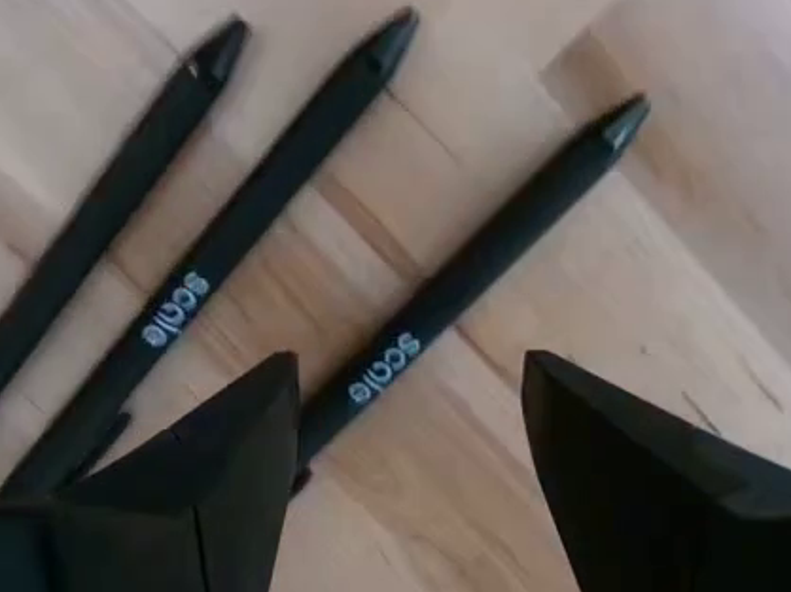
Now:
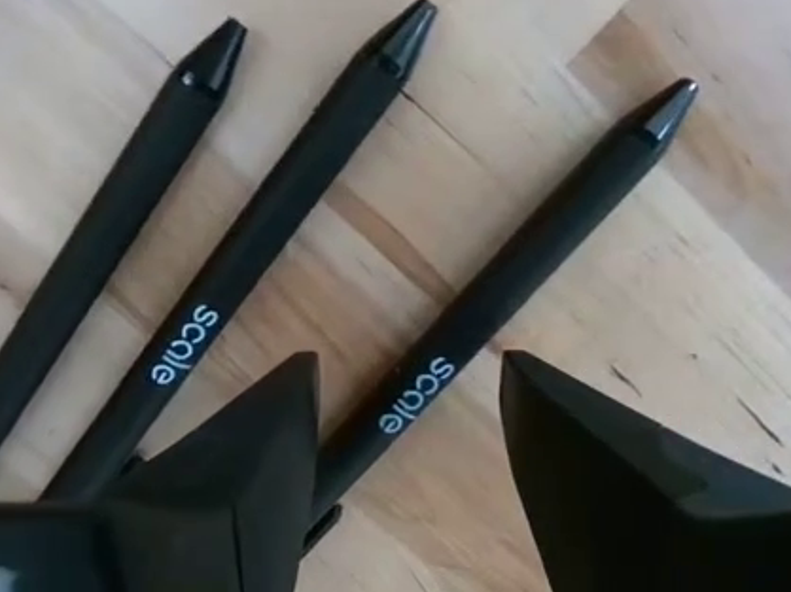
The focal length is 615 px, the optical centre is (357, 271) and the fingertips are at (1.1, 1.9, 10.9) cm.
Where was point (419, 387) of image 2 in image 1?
[387, 360]
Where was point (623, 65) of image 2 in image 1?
[587, 78]
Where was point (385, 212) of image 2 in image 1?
[363, 198]
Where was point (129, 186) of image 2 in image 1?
[134, 162]
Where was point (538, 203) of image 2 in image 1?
[506, 197]
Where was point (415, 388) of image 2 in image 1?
[383, 361]
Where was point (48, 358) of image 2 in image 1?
[49, 316]
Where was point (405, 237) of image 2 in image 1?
[381, 221]
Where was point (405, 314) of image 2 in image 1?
[378, 292]
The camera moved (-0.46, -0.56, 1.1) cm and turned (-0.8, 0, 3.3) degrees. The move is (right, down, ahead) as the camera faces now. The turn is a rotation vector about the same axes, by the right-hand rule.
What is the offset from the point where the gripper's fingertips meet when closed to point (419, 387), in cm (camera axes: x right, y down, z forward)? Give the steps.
Same point in image 1: (387, 360)
Lens distortion: small
Corrected for the turn = (387, 360) rotated by (0.8, 0, -3.3) degrees = (392, 349)
Parallax in y = 349 - 387 = -38 px
Pixels from centre = 349 - 271 = 78 px
Depth = (focal length × move down - pixels from centre × move ahead) / parallax = (615 × (-0.56) - 78 × 1.1) / (-38) = (-344.4 - 85.8) / (-38) = -430.2 / (-38) = 11.3 cm
Right of the camera = (x - centre x) × depth / focal length = (419 - 357) × 11.3 / 615 = 1.1 cm
Down from the camera = (y - centre y) × depth / focal length = (387 - 271) × 11.3 / 615 = 2.1 cm
Offset = (right, down, depth) - fingertips = (1.1, 2.1, 11.3) - (1.1, 1.9, 10.9) = (0.0, 0.2, 0.4) cm
Is that point where the fingertips would close? yes
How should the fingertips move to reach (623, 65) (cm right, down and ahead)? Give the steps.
Same point in image 1: (587, 78)
Lens distortion: small
Corrected for the turn = (587, 78) rotated by (0.8, 0, -3.3) degrees = (576, 56)
Parallax in x = 576 - 623 = -47 px
Pixels from centre = 576 - 357 = 219 px
Depth = (focal length × move right - pixels from centre × move ahead) / parallax = (615 × (-0.46) - 219 × 1.1) / (-47) = (-282.9 - 240.9) / (-47) = -523.8 / (-47) = 11.1 cm
Right of the camera = (x - centre x) × depth / focal length = (623 - 357) × 11.1 / 615 = 4.8 cm
Down from the camera = (y - centre y) × depth / focal length = (65 - 271) × 11.1 / 615 = -3.7 cm
Offset = (right, down, depth) - fingertips = (4.8, -3.7, 11.1) - (1.1, 1.9, 10.9) = (3.7, -5.6, 0.2) cm
Is that point where the fingertips would close? no
